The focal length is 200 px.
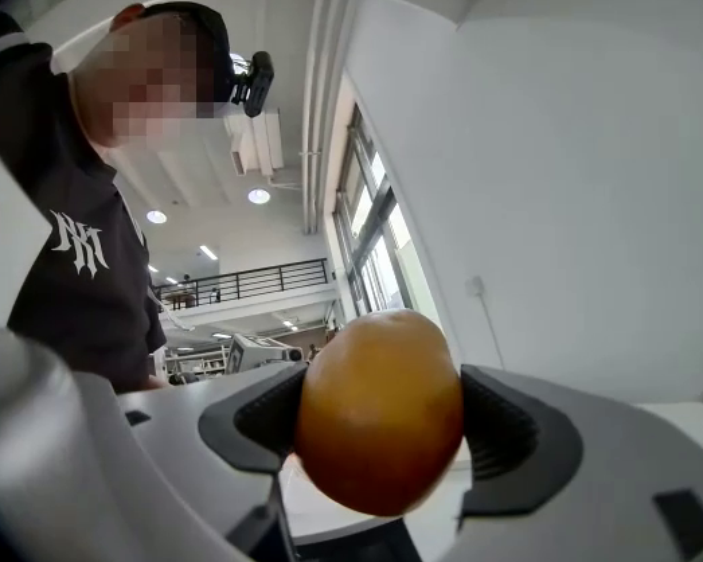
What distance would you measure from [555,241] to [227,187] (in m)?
6.841

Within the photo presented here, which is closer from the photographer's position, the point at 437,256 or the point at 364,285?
the point at 437,256

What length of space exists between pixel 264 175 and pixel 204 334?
545.8cm

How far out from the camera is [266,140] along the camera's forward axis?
3742mm

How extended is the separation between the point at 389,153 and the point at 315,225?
4924 millimetres

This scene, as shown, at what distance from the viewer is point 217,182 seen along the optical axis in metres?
4.940

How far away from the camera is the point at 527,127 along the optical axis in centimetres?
49.5

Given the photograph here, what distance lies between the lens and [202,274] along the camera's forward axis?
234.18 inches

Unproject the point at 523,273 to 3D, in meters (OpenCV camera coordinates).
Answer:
(0.757, -0.021, 0.711)

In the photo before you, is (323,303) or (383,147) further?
(323,303)

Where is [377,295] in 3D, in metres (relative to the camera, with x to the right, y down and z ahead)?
(0.432, 0.245, 3.440)

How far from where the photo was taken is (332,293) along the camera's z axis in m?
5.931

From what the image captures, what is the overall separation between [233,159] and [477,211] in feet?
14.708

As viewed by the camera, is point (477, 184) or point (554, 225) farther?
point (477, 184)

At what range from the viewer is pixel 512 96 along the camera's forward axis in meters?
0.489

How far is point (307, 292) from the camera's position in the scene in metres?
5.809

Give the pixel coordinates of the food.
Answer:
[379, 413]

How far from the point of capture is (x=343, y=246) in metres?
5.294
